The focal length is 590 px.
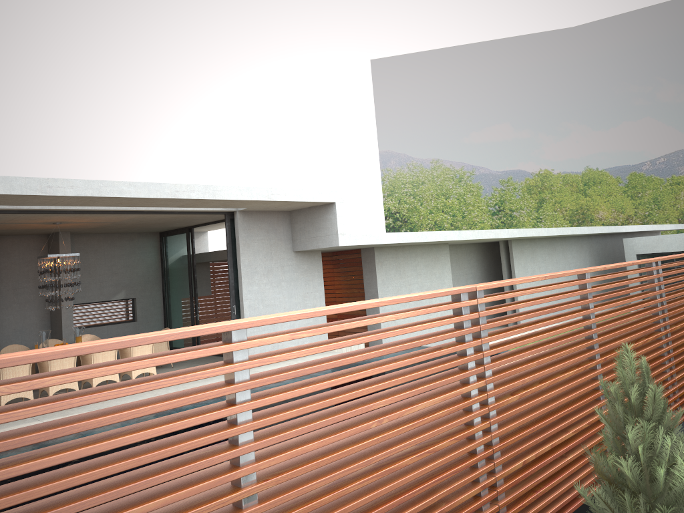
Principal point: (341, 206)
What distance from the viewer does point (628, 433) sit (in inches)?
133

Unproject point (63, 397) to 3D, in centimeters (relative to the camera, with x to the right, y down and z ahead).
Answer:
(-97, 67, 207)

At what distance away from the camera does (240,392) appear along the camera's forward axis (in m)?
2.53

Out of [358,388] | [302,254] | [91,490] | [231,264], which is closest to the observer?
[91,490]

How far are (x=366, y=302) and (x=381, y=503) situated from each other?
1.03 metres

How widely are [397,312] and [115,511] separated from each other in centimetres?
176

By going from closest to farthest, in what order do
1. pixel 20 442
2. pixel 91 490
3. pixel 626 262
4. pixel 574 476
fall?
1. pixel 20 442
2. pixel 91 490
3. pixel 574 476
4. pixel 626 262

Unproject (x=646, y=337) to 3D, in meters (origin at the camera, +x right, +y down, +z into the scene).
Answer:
(3.08, 1.32, 5.97)

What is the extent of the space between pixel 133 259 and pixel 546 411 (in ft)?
43.9

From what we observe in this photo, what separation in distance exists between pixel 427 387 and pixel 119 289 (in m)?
13.5

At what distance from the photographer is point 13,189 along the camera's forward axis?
8027 mm

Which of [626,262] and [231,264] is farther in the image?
[231,264]

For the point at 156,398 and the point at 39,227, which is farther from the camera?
the point at 39,227

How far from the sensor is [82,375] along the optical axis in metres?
2.05

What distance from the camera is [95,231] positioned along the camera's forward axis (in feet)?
47.3

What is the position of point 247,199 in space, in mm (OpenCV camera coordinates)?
(-1722, -138, 10753)

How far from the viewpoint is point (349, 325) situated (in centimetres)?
299

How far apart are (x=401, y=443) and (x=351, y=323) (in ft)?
2.46

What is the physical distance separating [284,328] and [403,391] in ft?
32.3

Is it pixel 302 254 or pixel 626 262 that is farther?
pixel 302 254

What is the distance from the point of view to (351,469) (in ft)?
9.44

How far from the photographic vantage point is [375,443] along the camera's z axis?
3012 mm

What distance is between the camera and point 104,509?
7.01 feet
